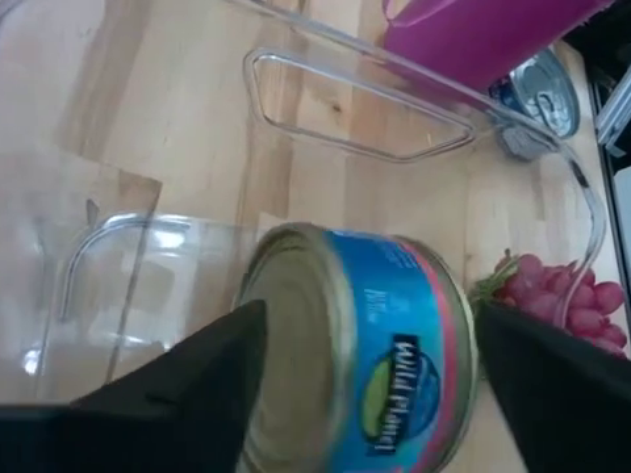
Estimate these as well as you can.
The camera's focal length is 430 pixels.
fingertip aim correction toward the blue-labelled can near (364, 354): Left: 3 millimetres, then down: 3 millimetres.
